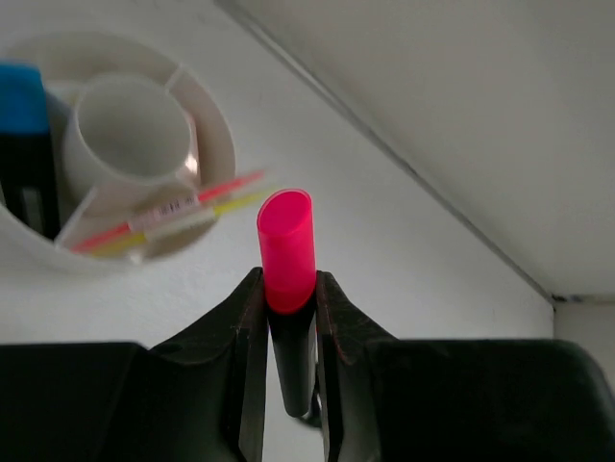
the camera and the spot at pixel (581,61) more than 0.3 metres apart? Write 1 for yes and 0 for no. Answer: 1
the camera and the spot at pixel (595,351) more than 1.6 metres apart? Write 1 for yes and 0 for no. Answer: 0
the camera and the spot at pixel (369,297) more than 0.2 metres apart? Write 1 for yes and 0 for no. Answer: 1
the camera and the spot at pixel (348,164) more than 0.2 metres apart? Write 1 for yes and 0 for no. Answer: 1
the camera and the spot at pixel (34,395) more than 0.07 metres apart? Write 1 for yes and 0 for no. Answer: 0
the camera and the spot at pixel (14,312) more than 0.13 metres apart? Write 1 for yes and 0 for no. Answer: 1
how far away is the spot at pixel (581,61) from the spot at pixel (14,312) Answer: Close to 0.543 metres.
